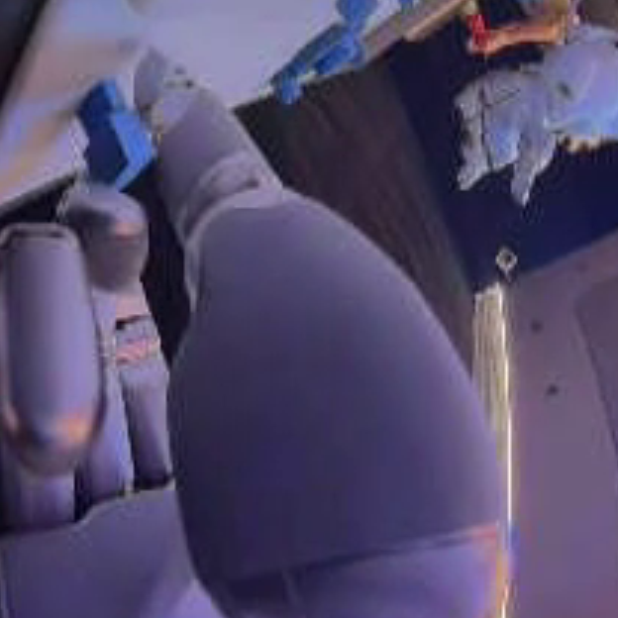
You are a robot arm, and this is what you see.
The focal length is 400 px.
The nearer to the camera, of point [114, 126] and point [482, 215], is point [114, 126].
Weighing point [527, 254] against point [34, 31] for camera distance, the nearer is point [34, 31].
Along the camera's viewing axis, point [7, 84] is 0.08 meters out.
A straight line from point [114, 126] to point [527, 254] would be 3.08 meters long.
